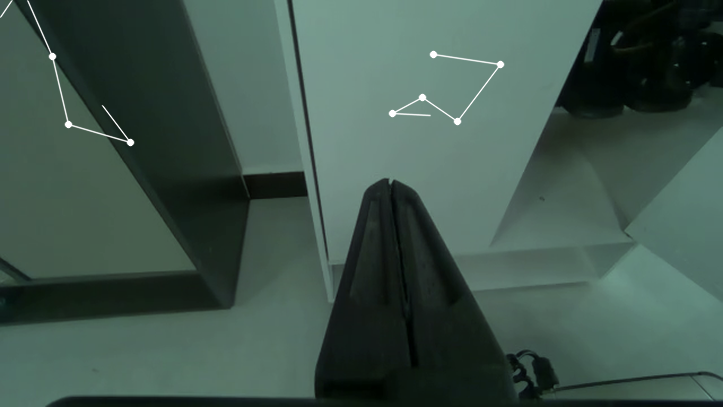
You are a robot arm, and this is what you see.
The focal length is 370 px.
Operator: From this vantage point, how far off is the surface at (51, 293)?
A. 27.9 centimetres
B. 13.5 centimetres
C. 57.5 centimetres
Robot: C.
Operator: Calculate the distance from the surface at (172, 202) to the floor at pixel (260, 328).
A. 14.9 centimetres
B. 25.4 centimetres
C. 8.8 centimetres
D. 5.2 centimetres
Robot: B.
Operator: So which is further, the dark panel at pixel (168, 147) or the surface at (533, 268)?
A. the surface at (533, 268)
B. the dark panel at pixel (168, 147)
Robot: A.
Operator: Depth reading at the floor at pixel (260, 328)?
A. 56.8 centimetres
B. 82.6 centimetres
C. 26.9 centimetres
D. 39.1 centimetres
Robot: A.
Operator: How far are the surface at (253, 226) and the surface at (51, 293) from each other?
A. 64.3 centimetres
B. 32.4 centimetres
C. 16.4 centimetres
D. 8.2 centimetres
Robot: B.
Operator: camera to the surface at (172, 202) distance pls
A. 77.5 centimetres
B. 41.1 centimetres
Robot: B.
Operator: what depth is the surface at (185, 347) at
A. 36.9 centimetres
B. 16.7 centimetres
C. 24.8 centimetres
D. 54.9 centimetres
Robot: D.
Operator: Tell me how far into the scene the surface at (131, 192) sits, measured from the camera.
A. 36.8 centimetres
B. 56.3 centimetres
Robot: A.
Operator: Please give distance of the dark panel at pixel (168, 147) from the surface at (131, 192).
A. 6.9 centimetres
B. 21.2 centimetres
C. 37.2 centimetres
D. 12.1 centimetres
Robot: A.
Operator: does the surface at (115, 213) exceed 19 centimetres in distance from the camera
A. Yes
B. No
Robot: A.
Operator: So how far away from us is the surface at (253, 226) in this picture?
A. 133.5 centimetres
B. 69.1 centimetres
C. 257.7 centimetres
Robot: B.
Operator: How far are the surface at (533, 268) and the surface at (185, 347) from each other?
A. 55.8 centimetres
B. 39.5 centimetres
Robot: A.
